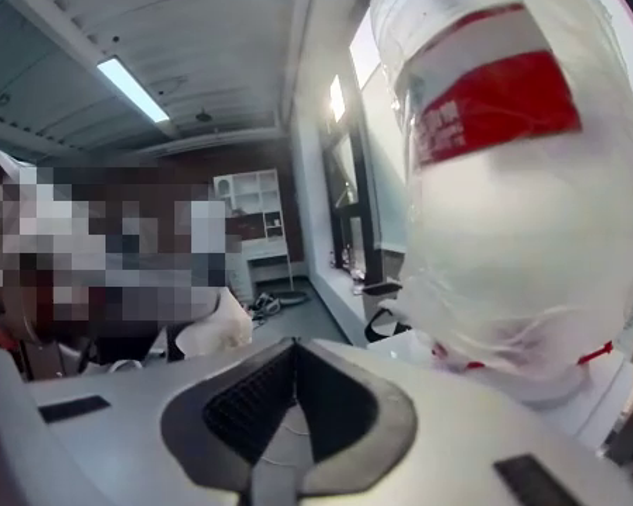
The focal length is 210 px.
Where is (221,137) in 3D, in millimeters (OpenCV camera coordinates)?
(-1458, -1784, 2787)

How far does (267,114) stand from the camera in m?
3.03

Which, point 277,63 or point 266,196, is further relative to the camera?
point 266,196

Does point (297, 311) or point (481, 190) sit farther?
point (297, 311)

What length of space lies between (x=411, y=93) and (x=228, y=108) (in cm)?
345.8

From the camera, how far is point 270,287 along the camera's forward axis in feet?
11.16

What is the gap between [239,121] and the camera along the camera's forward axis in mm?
3032

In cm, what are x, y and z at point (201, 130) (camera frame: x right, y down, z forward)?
(-195.3, -209.3, 296.1)

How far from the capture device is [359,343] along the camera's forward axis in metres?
1.44

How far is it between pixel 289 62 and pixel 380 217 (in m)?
1.86

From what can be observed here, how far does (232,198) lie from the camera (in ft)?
10.14

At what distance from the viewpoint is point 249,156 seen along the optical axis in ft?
10.44

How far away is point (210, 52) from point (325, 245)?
2.55m

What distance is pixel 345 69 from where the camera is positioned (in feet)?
4.76

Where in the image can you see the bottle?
(508,152)

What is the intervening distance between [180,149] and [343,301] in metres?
3.37

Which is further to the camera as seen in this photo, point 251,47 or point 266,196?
point 266,196

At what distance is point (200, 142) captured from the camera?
9.137 feet
